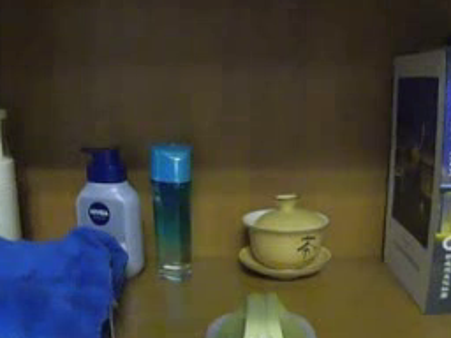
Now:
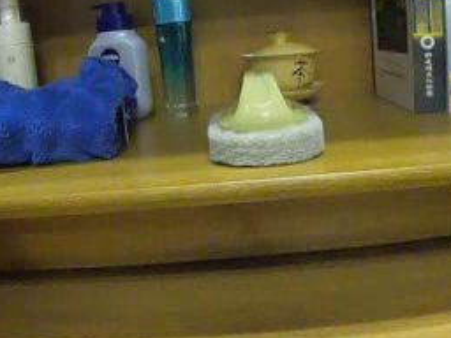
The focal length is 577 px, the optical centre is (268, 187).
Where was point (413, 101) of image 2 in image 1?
[424, 298]
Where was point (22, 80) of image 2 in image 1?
[2, 228]
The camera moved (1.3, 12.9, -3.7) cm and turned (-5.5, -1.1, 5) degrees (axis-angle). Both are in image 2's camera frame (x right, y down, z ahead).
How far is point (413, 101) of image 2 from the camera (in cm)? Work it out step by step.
Match in image 1: (424, 298)
Lens distortion: too large to triangulate
Depth by eye ~ 47.5 cm
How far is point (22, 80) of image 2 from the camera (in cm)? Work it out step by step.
Match in image 1: (2, 228)
Lens distortion: too large to triangulate
Depth by eye ~ 52.1 cm
